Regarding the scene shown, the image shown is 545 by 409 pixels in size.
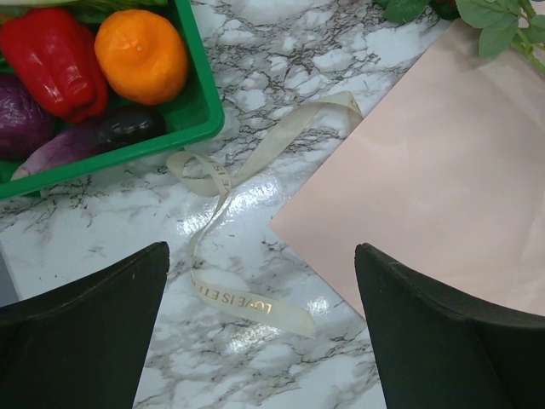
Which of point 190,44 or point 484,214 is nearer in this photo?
point 190,44

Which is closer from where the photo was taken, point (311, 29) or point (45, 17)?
point (45, 17)

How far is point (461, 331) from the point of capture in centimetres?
6.6

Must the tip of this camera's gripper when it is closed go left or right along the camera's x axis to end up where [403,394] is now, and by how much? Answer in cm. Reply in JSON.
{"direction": "right", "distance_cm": 4.4}

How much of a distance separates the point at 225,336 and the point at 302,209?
14.9 centimetres

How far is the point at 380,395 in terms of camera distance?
33.4 centimetres

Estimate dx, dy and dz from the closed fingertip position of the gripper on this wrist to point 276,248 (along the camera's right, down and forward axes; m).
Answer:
(0.008, 0.021, 0.187)

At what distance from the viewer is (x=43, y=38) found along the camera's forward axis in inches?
10.50

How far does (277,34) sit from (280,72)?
0.040m

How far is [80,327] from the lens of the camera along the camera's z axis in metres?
0.083

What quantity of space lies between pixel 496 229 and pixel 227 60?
32.5cm

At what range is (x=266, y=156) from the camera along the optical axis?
337mm

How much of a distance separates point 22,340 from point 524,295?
0.414 metres

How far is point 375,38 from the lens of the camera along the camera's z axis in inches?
13.49

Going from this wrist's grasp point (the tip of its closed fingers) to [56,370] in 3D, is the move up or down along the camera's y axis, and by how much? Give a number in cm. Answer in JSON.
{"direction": "down", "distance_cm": 1.8}

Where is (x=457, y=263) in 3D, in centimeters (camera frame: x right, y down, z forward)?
(18.6, 5.6, 33.7)

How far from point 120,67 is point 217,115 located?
94 millimetres

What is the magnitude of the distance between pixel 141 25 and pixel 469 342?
32.2cm

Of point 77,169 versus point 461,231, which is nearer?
point 77,169

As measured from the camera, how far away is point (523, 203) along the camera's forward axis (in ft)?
1.112

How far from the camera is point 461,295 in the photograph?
0.087 metres

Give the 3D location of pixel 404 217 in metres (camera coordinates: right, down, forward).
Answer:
(0.131, 0.009, 0.337)

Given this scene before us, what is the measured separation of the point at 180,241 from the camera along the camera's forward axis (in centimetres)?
33.5

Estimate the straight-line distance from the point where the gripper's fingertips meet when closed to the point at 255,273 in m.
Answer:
0.192

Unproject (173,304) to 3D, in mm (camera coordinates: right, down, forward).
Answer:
(-102, 96, 333)
